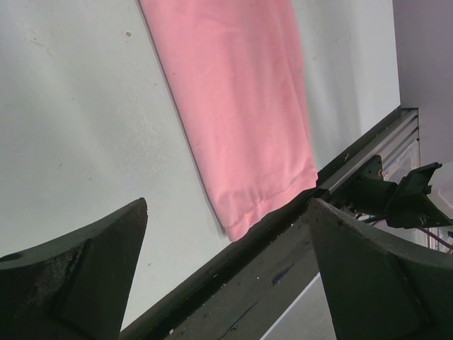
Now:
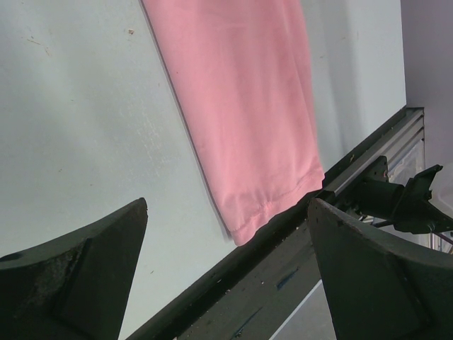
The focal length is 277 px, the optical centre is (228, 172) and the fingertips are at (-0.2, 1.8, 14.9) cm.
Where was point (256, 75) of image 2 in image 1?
[251, 77]
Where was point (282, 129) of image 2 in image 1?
[276, 129]
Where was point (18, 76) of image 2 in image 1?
[21, 75]
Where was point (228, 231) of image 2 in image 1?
[222, 227]
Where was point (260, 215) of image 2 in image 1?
[253, 213]
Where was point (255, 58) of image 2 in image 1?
[250, 61]
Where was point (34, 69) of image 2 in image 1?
[36, 68]
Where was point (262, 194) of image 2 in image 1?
[256, 192]
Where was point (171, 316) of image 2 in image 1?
[168, 309]
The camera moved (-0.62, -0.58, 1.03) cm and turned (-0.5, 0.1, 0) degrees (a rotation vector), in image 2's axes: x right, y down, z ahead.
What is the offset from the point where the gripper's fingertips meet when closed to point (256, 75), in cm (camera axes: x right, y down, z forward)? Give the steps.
Same point in image 1: (251, 77)
Lens distortion: small
With the camera's turn undone = (251, 77) rotated by (0.5, -0.1, 0) degrees = (251, 74)
Parallax in x = 251 - 256 = -5 px, too small to triangulate
Depth: about 30.5 cm
Right of the camera = (x - centre x) * depth / focal length = (256 - 228) * 30.5 / 277 = 3.1 cm
Down from the camera = (y - centre y) * depth / focal length = (75 - 172) * 30.5 / 277 = -10.7 cm
From the fingertips = (right, down, depth) - fingertips = (3.1, -10.7, 30.5) - (-0.2, 1.8, 14.9) = (3.3, -12.5, 15.6) cm
If I closed now, would that point be between the fingertips? no
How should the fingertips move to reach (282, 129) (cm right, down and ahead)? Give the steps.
Same point in image 1: (276, 129)
Lens distortion: small
With the camera's turn undone = (276, 129) rotated by (0.5, -0.1, 0) degrees = (276, 127)
Parallax in x = 276 - 282 = -6 px, too small to triangulate
Depth: about 33.4 cm
Right of the camera = (x - centre x) * depth / focal length = (282 - 228) * 33.4 / 277 = 6.5 cm
Down from the camera = (y - centre y) * depth / focal length = (129 - 172) * 33.4 / 277 = -5.2 cm
From the fingertips = (right, down, depth) - fingertips = (6.5, -5.2, 33.4) - (-0.2, 1.8, 14.9) = (6.7, -7.0, 18.5) cm
If I closed now, would that point be between the fingertips? no
